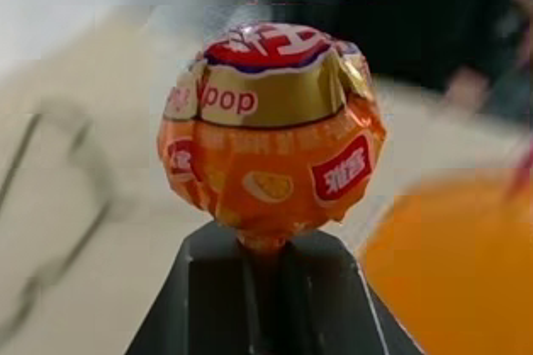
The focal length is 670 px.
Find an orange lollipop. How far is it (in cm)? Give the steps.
Location: (270, 138)
Edge pixels: (212, 216), (341, 41)
Span in pixels = √((341 − 212)² + (216 − 41)²) = 217 px
Physical span ≈ 2.6 cm
Distance = focal length × physical span / span in pixels = 670 × 2.6 / 217 = 8.0 cm
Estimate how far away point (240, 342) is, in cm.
6.8
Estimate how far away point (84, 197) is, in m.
0.521
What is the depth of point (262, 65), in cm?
7.6
